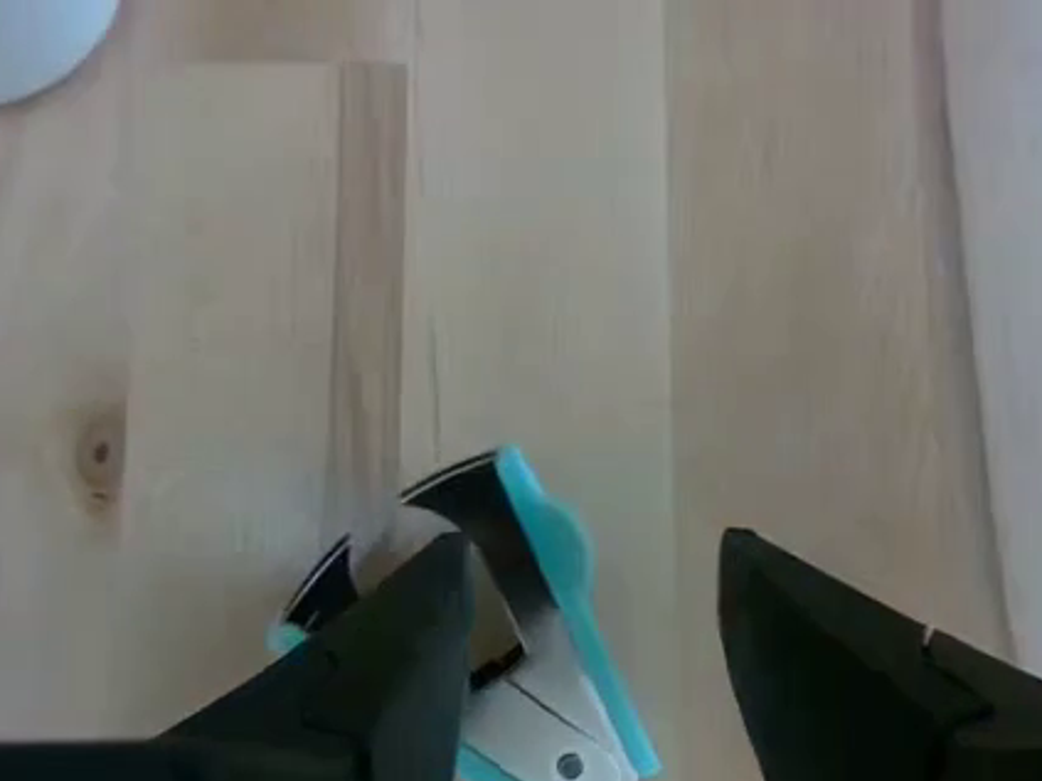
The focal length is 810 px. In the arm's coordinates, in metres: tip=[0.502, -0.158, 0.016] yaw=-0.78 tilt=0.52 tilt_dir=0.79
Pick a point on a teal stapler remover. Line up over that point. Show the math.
Teal stapler remover: pixel (538, 572)
Spot straight below the gripper: (603, 573)
Offset right in the image ≈ -0.011 m
Offset up in the image ≈ -0.001 m
Image right, in the arm's axes = (cos(yaw), sin(yaw)) = (cos(-0.78), sin(-0.78)) = (0.711, -0.703)
Image up, in the arm's axes = (-sin(yaw), cos(yaw)) = (0.703, 0.711)
Move = offset right × image right + offset up × image up = -0.011 × (0.711, -0.703) + (-0.001) × (0.703, 0.711) = (-0.009, 0.007) m
New position = tip + move = (0.502, -0.158) + (-0.009, 0.007) = (0.493, -0.151) m
Length of the move = √((-0.009)² + 0.007²) = 0.011 m
Lined up already (within 0.02 m)? 0.011 < 0.02, so yes
